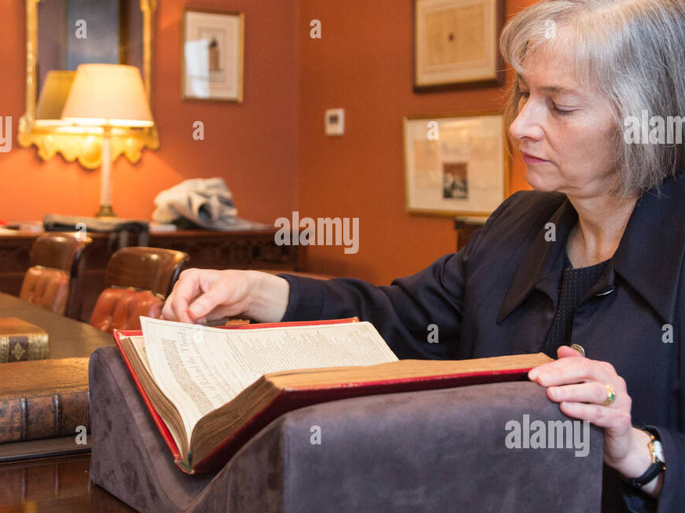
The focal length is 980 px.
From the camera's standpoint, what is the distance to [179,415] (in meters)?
0.89

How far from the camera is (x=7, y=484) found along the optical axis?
1.04 metres

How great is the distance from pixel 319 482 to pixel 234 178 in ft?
17.7

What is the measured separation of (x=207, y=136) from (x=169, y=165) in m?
0.31

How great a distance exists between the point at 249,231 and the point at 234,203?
851 millimetres

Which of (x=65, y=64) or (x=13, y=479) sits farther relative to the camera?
(x=65, y=64)

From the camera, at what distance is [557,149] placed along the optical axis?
1232mm

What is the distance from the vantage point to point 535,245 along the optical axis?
1.41 m

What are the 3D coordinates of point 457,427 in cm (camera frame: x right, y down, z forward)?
(9, 13, 75)

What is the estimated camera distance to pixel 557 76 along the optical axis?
121cm

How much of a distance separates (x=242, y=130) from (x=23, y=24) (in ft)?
4.66

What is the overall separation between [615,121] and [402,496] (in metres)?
0.65

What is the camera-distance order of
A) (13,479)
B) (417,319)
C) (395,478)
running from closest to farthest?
1. (395,478)
2. (13,479)
3. (417,319)

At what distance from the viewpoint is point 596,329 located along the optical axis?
1195mm

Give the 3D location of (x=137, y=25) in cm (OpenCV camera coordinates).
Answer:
(-118, -133, 563)

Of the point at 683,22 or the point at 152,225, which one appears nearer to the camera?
the point at 683,22

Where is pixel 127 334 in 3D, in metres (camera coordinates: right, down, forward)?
(-0.22, 0.08, 1.02)

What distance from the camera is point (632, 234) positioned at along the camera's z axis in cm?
121

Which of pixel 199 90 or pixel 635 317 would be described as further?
pixel 199 90

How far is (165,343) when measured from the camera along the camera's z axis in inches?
40.1

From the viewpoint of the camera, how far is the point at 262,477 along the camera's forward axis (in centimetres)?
72

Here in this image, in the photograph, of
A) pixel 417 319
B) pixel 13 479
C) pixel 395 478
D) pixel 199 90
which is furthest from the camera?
pixel 199 90

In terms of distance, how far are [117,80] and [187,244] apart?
894 millimetres
